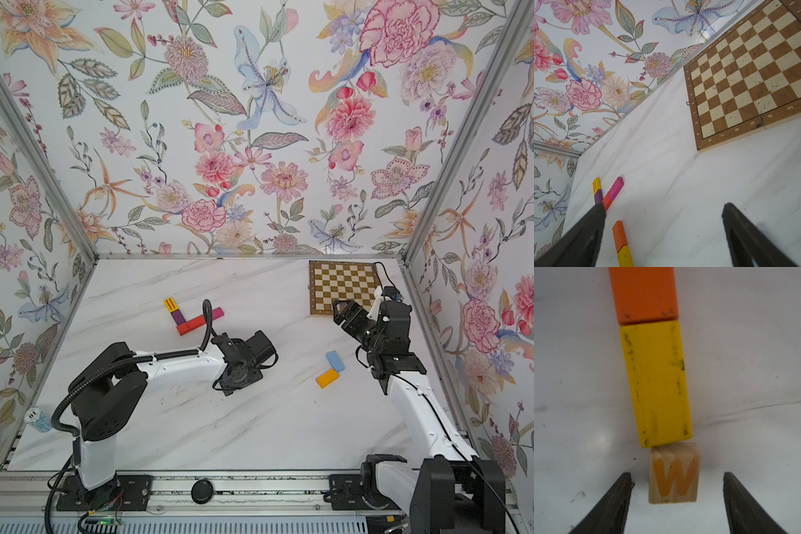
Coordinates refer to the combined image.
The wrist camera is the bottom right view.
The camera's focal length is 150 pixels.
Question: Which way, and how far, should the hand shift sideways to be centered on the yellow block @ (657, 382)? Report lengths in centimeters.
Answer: left: 1.0

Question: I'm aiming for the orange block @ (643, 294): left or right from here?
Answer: left

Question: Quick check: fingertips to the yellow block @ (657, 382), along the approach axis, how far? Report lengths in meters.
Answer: 0.006

